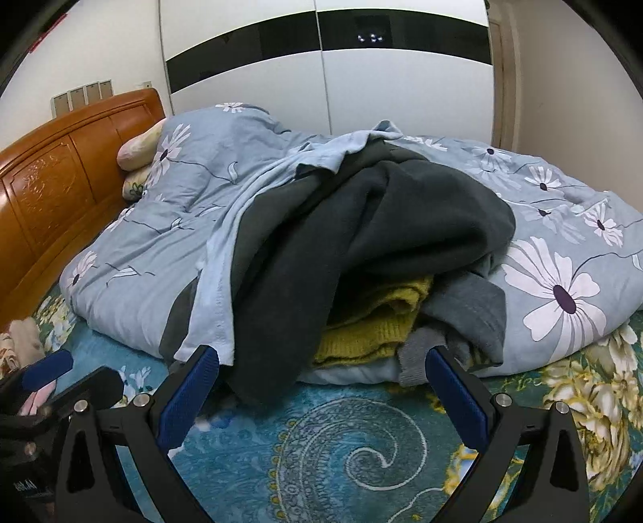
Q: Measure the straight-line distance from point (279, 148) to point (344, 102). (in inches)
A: About 19.9 inches.
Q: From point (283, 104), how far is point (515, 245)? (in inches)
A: About 50.1 inches.
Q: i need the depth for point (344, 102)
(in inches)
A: About 41.0 inches.
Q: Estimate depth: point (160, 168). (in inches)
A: About 23.6 inches.
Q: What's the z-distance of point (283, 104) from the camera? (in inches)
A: About 42.4 inches.
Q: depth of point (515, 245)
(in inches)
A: About 11.2 inches.
